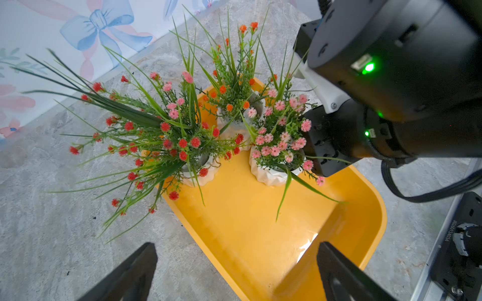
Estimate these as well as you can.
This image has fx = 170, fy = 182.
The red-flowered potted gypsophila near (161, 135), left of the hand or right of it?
Left.

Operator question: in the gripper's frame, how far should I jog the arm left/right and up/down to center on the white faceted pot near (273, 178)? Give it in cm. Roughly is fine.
The gripper should go 6 cm to the right and 7 cm down.

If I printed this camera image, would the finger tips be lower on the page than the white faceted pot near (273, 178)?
Yes.

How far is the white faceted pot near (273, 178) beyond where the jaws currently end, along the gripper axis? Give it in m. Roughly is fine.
Roughly 0.17 m ahead of the tips.

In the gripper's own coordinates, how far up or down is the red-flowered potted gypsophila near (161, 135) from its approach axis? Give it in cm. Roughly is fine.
Move the gripper 2 cm up.

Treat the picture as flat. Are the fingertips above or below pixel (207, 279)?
The fingertips appear above pixel (207, 279) in the picture.

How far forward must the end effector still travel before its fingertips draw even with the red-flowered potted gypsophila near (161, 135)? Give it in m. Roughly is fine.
About 0.11 m along the axis.

